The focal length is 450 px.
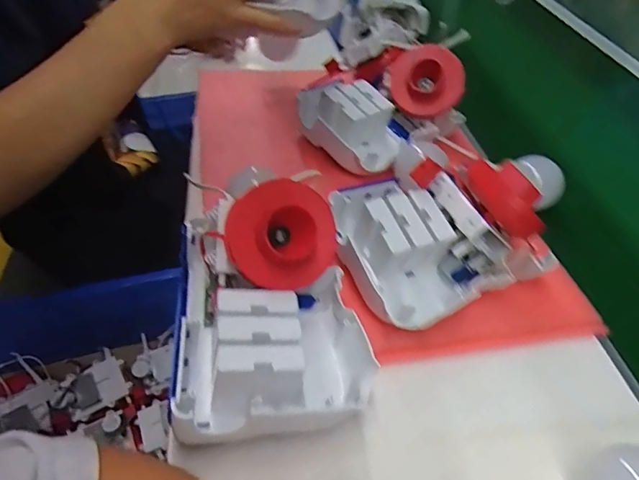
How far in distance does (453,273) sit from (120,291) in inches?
18.53

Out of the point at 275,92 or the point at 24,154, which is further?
the point at 275,92

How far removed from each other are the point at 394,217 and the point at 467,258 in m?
0.09

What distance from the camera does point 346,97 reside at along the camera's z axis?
0.52 meters

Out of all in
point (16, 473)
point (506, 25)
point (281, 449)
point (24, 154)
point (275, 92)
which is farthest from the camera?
point (506, 25)

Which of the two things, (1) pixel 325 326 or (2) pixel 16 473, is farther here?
(1) pixel 325 326

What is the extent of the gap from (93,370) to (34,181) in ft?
1.18

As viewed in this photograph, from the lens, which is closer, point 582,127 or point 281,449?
point 281,449

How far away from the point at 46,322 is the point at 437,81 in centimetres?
61.8

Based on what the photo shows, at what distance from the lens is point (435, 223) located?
1.321 ft

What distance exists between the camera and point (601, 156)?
134.5 centimetres

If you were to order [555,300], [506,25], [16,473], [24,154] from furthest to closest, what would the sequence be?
[506,25] → [555,300] → [24,154] → [16,473]

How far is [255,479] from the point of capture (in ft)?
1.05

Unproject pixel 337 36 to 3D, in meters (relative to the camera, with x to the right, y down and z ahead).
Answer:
(0.032, -0.353, 0.779)

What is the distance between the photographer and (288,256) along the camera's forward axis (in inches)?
13.55

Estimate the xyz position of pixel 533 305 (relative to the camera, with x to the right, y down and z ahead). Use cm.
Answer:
(20.9, 6.4, 43.8)

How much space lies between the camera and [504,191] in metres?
0.41

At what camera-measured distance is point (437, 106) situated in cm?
56.0

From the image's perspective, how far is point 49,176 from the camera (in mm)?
390

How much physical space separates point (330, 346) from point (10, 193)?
29.9 cm

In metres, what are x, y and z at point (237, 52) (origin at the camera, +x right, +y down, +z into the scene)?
(-0.136, -0.313, 0.750)

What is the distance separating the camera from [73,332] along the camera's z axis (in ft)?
2.16

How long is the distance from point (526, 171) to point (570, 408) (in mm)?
265
